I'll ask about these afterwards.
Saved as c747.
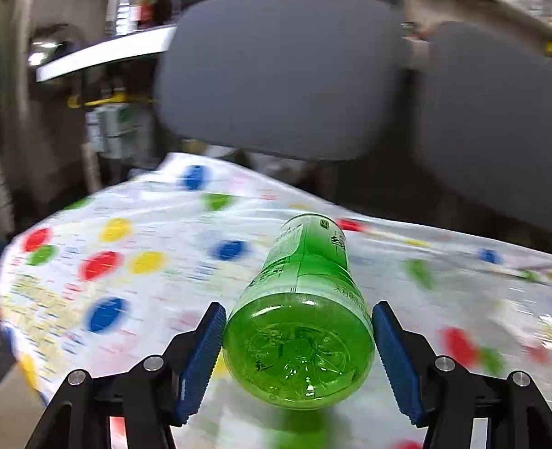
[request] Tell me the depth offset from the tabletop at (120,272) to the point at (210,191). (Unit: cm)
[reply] 18.0 cm
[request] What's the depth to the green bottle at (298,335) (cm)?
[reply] 10.3 cm
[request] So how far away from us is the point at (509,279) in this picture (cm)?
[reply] 29.8 cm
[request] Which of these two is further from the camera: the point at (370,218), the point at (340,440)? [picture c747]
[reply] The point at (370,218)
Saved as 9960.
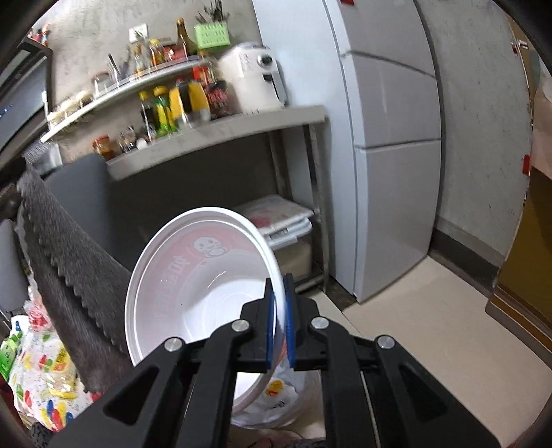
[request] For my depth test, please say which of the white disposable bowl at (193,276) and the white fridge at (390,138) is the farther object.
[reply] The white fridge
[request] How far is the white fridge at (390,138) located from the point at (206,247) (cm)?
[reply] 58.8 cm
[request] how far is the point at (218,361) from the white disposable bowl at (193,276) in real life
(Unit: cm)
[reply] 12.4 cm
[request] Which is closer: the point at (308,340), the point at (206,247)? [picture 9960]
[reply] The point at (308,340)
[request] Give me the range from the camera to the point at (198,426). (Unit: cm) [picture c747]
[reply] 13.6 cm
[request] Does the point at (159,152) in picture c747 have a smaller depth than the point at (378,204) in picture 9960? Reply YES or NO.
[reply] NO
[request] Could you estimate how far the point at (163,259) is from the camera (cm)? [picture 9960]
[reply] 16.8 cm
